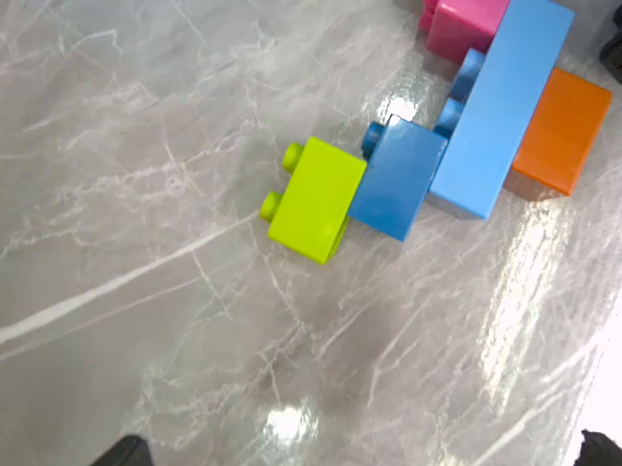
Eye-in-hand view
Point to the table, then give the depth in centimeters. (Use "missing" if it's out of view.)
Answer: [20, 333], 18.3cm
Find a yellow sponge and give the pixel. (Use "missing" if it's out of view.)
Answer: missing
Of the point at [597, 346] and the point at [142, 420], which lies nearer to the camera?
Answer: The point at [597, 346] is closest.
